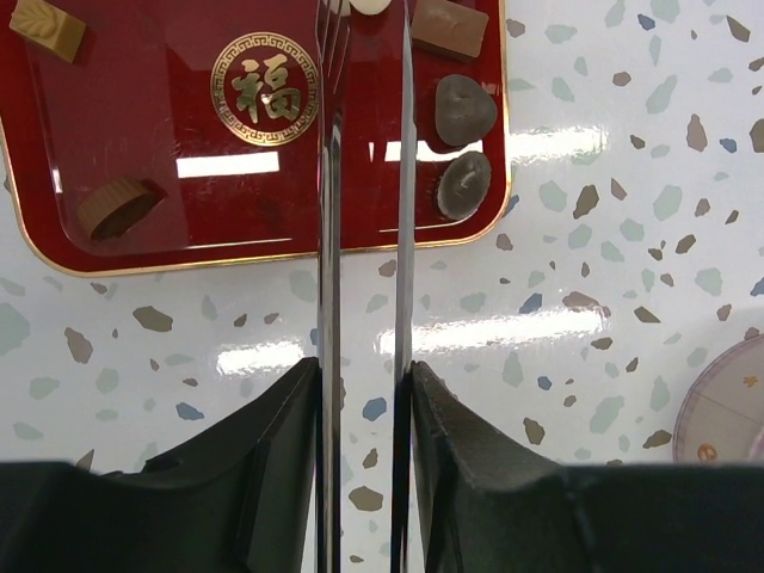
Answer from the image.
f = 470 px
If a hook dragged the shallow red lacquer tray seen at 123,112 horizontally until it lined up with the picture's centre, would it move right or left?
Right
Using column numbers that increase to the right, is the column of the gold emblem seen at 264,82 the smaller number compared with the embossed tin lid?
Yes
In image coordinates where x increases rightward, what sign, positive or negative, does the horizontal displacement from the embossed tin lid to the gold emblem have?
Negative
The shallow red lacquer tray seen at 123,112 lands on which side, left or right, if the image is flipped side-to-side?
Right
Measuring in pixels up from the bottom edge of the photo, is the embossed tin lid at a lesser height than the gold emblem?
Yes
